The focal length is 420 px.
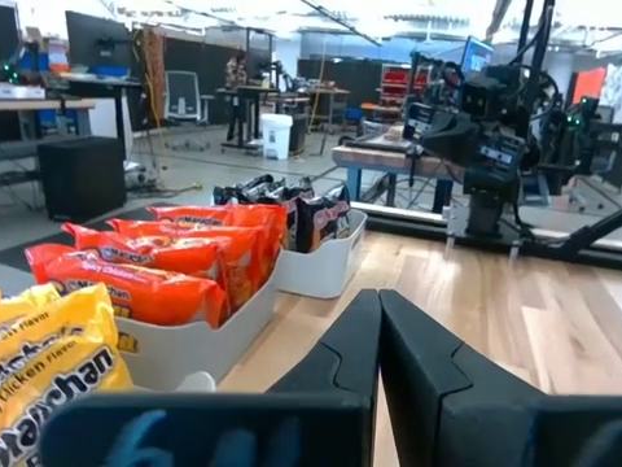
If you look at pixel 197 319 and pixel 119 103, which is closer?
pixel 197 319

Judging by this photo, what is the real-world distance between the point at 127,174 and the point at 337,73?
2641 mm

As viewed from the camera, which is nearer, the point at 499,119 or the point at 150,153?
the point at 499,119

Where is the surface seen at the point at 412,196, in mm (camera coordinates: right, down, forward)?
(732, -264, 2967)

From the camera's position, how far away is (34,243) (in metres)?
2.868

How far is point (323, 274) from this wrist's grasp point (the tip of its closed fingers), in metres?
0.393

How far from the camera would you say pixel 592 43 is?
4288mm

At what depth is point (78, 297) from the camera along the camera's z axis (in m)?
0.252

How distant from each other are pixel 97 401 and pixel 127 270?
0.974 ft

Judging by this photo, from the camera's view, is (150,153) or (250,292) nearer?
(250,292)

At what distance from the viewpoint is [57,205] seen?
329.2 centimetres

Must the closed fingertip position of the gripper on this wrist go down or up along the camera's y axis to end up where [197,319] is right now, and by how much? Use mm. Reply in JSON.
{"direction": "down", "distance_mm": 43}

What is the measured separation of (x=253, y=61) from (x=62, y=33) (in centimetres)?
201.3

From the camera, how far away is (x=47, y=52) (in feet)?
12.369

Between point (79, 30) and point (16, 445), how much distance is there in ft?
15.746

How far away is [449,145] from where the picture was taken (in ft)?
1.765

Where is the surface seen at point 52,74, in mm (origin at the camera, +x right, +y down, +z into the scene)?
(-2161, -1333, 3686)

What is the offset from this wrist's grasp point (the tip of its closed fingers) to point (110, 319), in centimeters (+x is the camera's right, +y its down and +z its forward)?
(-13.4, 3.0, 14.3)

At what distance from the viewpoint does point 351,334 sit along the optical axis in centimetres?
7.8

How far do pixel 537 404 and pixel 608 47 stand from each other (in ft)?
18.805

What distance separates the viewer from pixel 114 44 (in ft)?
14.312

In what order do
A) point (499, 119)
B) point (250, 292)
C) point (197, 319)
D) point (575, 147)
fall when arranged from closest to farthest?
point (197, 319), point (250, 292), point (499, 119), point (575, 147)

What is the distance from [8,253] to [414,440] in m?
3.215

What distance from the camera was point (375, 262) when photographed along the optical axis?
637 mm

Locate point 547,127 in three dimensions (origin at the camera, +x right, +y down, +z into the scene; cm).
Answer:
(102.4, -45.8, 173.9)

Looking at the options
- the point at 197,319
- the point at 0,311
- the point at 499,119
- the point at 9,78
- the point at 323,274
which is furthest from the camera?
the point at 9,78

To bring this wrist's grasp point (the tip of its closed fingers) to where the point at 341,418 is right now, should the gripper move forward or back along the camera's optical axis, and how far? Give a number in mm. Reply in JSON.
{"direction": "back", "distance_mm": 73}
